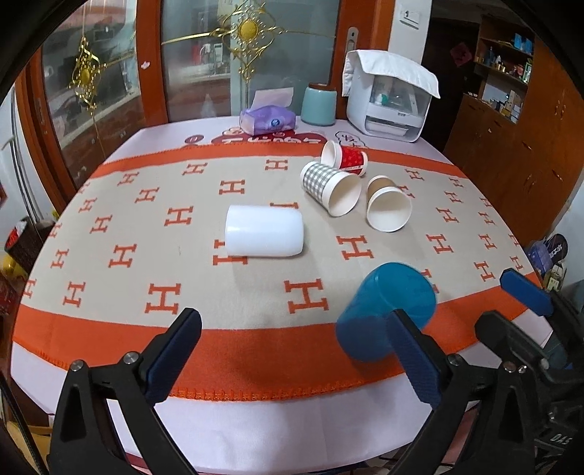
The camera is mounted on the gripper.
Coming at the white cup near 256,231 from the same side as the white appliance near 390,91: is that the right or left in the camera image?
Answer: Right.
If the image is turned a quarter turn clockwise, does the white cup near 256,231 end up higher or lower than the white appliance near 390,91?
Answer: Higher.
If the camera fired its flash, would the white cup near 256,231 catch more of that light than the white appliance near 390,91?
Answer: Yes.
